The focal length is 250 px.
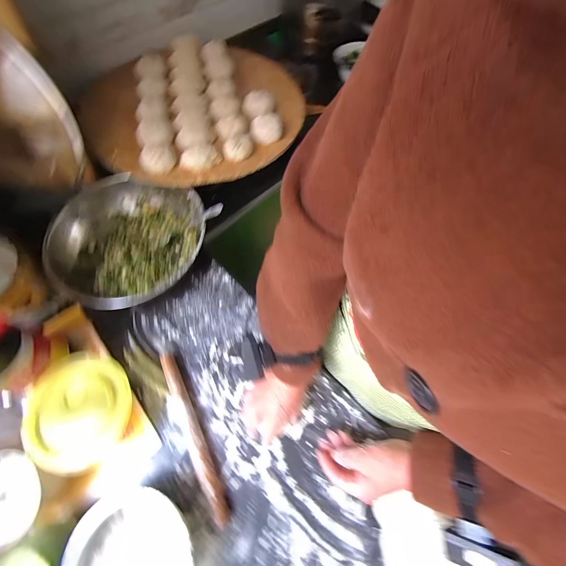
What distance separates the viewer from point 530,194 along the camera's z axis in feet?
0.36

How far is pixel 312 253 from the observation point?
260mm

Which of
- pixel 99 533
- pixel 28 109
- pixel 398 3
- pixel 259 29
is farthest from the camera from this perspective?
pixel 259 29

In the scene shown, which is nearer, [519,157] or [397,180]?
[519,157]

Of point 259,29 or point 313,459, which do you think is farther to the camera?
point 259,29

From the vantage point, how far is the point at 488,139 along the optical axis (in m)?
0.11

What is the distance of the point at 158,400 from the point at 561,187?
1.822ft

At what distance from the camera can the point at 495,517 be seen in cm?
26.8

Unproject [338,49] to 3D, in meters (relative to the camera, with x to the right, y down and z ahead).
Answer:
(0.187, -0.786, 0.852)

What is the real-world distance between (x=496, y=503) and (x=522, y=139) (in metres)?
0.36

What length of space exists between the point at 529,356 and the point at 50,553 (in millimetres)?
557

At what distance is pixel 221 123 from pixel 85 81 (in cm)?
44.8

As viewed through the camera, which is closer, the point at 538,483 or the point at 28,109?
the point at 538,483

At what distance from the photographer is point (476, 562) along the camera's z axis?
278 millimetres

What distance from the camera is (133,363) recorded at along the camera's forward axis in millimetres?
483

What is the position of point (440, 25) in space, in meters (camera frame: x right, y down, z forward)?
(0.065, -0.107, 0.105)

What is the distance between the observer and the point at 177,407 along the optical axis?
451 millimetres

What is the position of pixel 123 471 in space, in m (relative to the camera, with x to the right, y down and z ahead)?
(-0.270, 0.319, 0.429)

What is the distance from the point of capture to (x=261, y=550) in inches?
15.13

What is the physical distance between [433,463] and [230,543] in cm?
32.5

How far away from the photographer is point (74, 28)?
2.075 ft

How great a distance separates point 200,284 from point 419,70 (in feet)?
1.68

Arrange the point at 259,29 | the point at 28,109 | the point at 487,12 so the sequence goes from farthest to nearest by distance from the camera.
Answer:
the point at 259,29 > the point at 28,109 > the point at 487,12
